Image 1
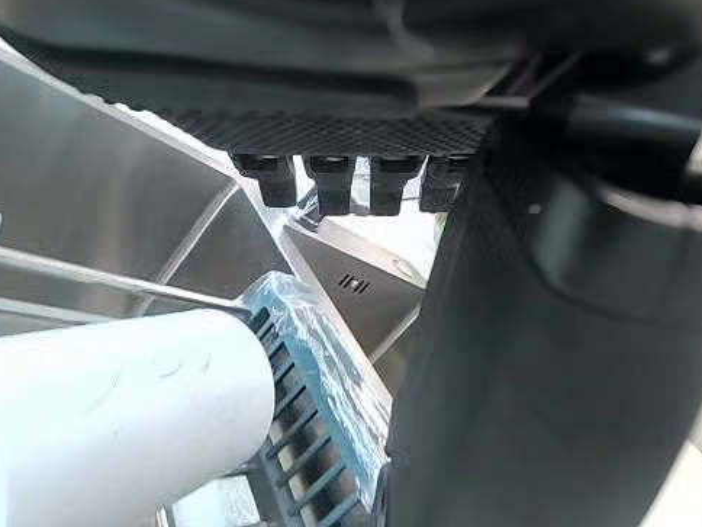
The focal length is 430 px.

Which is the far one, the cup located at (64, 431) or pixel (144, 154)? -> pixel (144, 154)
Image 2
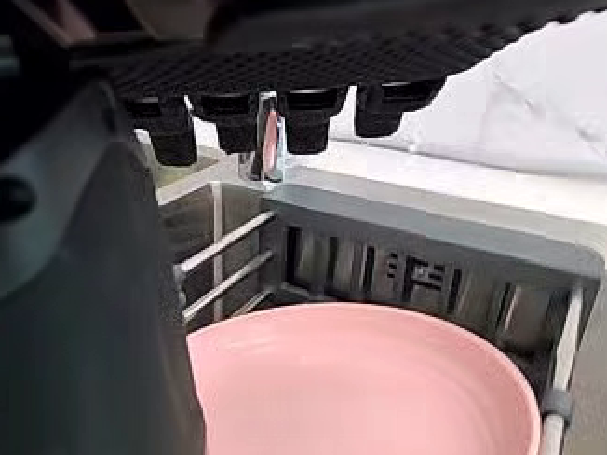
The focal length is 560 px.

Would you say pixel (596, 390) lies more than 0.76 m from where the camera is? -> nope
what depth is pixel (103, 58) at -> 0.060 m
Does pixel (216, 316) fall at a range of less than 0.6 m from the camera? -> yep
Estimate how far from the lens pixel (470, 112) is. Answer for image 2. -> 0.487 m
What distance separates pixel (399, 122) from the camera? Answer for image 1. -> 0.065 m
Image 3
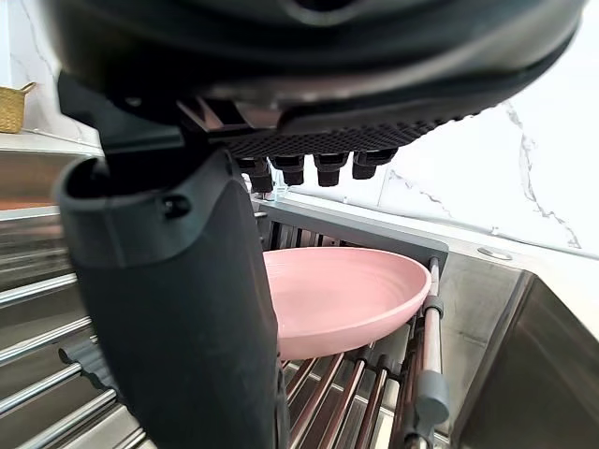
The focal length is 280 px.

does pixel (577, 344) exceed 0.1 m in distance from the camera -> yep
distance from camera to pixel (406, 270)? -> 0.239 m
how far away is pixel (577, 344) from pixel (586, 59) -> 0.370 m
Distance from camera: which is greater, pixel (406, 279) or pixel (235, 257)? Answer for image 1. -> pixel (406, 279)
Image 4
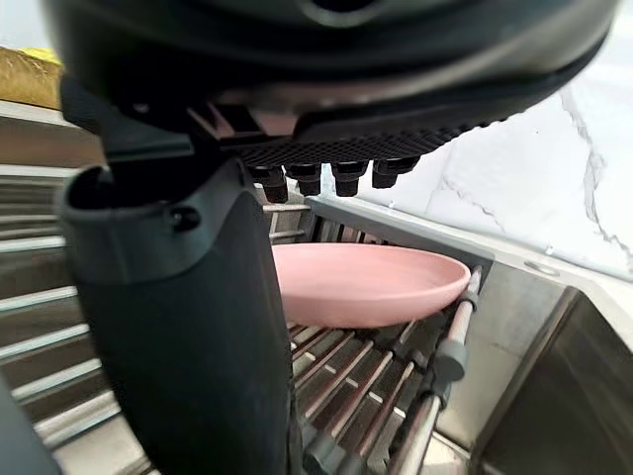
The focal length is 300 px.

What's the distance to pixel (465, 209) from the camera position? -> 0.429 m
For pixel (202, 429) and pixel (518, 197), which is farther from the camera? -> pixel (518, 197)
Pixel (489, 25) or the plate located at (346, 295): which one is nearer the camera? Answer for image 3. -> pixel (489, 25)
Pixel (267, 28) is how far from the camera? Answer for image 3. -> 0.039 m
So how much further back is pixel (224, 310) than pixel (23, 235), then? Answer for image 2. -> 0.358 m
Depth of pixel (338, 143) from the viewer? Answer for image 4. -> 0.067 m
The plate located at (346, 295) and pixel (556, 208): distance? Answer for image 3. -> 0.322 m
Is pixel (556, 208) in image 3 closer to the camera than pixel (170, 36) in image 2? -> nope
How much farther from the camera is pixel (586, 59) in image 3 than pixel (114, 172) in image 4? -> 0.278 m
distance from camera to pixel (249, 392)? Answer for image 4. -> 0.059 m
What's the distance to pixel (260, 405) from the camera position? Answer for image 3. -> 0.070 m
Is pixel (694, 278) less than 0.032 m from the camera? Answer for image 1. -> nope
